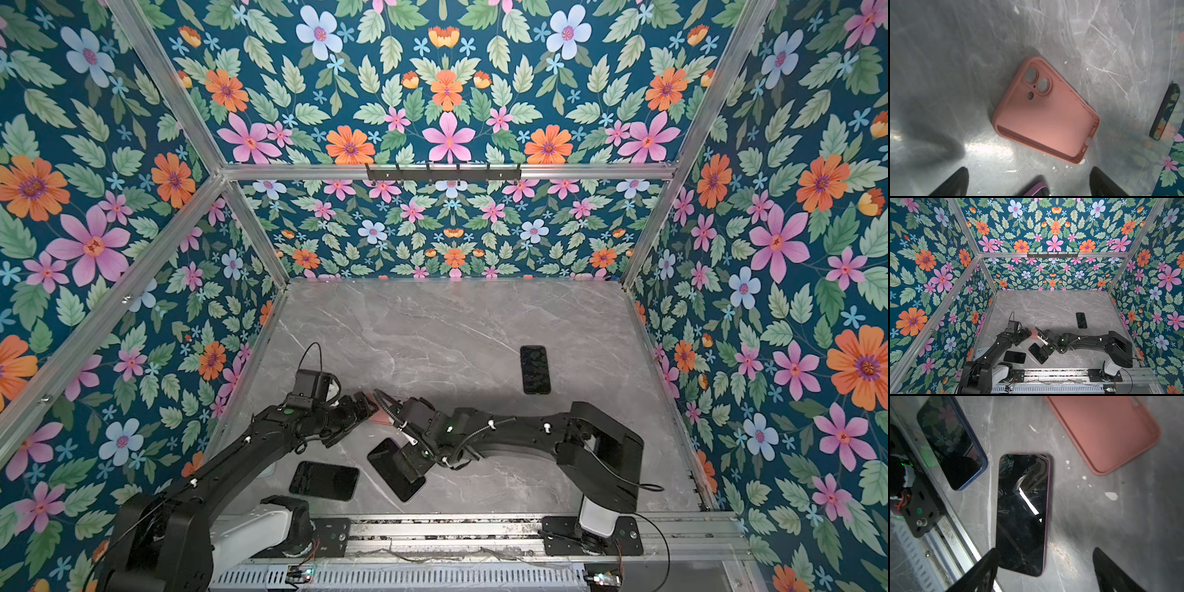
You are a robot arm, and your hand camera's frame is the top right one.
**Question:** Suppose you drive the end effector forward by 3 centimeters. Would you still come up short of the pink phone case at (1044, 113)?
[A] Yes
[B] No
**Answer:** A

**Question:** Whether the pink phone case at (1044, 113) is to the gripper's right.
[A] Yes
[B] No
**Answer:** A

